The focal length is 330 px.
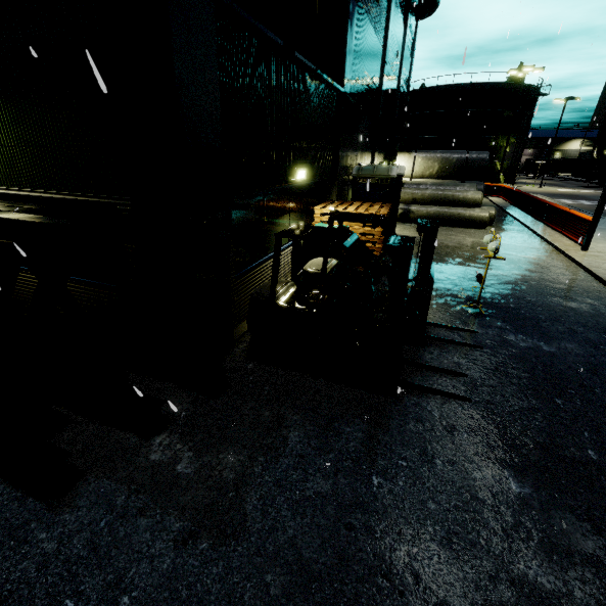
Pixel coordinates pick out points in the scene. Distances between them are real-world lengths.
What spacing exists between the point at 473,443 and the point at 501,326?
3810 mm

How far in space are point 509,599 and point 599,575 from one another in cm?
90

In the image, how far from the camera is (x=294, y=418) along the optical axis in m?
4.45

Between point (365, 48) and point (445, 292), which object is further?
point (365, 48)

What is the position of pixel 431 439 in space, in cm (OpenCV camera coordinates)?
(162, 173, 422)

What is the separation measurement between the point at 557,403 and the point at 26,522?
21.9 feet

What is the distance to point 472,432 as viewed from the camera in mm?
4365

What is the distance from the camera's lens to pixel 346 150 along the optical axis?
12570 mm

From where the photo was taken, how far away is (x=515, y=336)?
675 centimetres

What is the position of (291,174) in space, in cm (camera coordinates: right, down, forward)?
(-28, -307, 771)

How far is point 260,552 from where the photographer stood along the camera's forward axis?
9.72 ft

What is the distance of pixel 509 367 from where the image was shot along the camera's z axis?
18.9ft

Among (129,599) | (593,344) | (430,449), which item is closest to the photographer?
(129,599)

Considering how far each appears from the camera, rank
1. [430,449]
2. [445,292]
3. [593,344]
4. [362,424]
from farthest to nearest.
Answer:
[445,292]
[593,344]
[362,424]
[430,449]

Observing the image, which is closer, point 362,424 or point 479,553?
point 479,553

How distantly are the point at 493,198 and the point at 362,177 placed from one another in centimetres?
2257

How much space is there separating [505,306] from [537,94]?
2102 inches

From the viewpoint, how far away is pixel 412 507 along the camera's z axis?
341cm

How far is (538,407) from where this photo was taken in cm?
486

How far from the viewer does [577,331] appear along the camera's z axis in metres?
7.04

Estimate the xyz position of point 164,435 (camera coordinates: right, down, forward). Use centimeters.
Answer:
(-175, 166, 409)

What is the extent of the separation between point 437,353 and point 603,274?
7.98 m

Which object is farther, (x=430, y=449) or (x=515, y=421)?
(x=515, y=421)
